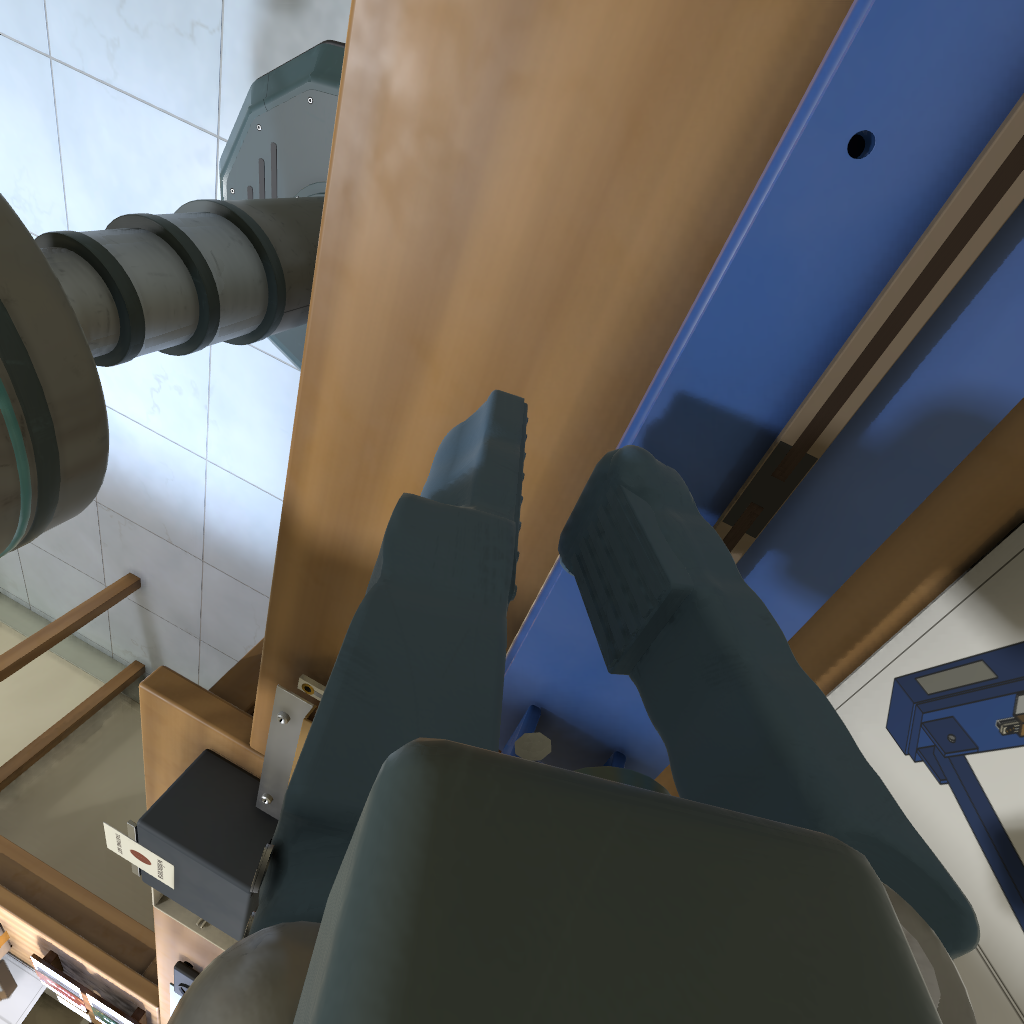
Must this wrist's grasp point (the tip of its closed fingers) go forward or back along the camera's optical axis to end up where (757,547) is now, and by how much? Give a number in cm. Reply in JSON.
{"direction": "forward", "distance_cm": 3.8}

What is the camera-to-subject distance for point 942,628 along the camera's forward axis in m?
0.226

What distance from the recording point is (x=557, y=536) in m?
0.282

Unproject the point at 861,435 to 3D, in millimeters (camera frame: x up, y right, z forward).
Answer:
(21, 98, 161)

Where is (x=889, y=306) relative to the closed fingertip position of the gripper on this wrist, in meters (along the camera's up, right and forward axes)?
(0.034, 0.090, -0.013)

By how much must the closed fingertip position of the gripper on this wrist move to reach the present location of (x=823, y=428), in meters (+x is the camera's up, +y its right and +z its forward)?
(0.007, 0.084, 0.004)

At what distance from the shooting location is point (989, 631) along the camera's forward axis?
0.690ft

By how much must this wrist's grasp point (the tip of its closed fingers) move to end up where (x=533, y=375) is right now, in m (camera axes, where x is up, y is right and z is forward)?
(0.043, 0.009, 0.097)

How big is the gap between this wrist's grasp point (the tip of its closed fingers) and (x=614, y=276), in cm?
10.7

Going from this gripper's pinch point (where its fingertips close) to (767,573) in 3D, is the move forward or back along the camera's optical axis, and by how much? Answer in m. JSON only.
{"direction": "forward", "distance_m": 0.041}

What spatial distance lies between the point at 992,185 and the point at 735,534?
0.325 feet

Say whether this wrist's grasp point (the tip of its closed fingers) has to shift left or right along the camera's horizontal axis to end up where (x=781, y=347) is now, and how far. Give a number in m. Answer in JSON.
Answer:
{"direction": "right", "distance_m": 0.074}

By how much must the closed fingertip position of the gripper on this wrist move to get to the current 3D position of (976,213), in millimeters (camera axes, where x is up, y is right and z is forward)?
(49, 100, -27)

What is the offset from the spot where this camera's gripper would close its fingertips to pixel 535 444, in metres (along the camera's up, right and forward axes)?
(0.016, 0.011, 0.112)

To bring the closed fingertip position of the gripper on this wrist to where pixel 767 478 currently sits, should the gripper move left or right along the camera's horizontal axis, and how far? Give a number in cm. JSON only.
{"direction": "right", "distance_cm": 7.4}

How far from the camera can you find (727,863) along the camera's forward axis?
3.1cm

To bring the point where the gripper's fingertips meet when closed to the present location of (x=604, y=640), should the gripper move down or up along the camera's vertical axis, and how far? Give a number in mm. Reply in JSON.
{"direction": "down", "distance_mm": 42}

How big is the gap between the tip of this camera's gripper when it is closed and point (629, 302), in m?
0.105
